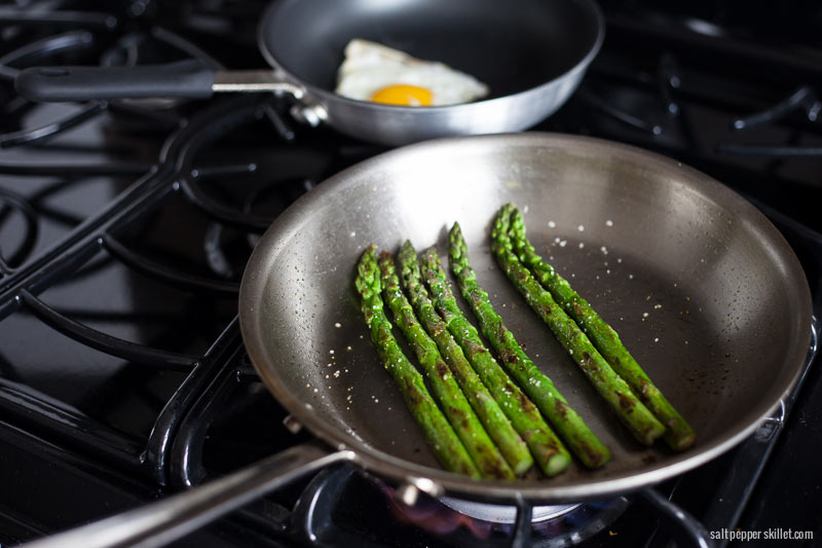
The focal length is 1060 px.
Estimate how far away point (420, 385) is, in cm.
54.9
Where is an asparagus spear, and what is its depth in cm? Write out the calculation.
Location: (524, 363)
Opposite edges: (448, 238), (596, 466)
Apparent size = √((596 − 448)² + (466 − 238)²) = 272 px
Physical size ≈ 14.1 cm
Depth = focal length × physical size / apparent size = 1060 × 14.1 / 272 = 54.9 cm
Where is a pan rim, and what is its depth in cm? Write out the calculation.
Location: (519, 485)
Opposite edges: (244, 329), (807, 350)
Apparent size = √((807 − 244)² + (350 − 329)²) = 563 px
Physical size ≈ 25.1 cm
Depth = focal length × physical size / apparent size = 1060 × 25.1 / 563 = 47.3 cm
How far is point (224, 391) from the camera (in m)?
0.543
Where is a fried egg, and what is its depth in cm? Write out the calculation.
Location: (402, 78)
Opposite edges: (339, 68), (487, 94)
Apparent size = √((487 − 339)² + (94 − 68)²) = 150 px
Physical size ≈ 10.6 cm
Depth = focal length × physical size / apparent size = 1060 × 10.6 / 150 = 74.9 cm
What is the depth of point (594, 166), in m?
0.636
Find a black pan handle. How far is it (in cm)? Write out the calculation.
Location: (115, 82)
Opposite edges: (14, 84), (212, 78)
Apparent size = √((212 − 14)² + (84 − 78)²) = 198 px
Physical size ≈ 12.2 cm
Depth = focal length × physical size / apparent size = 1060 × 12.2 / 198 = 65.3 cm
